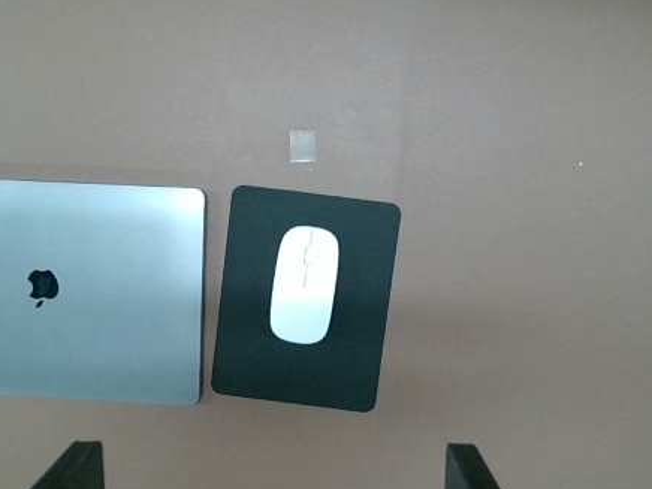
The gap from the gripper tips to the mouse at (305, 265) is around 15.7 in.
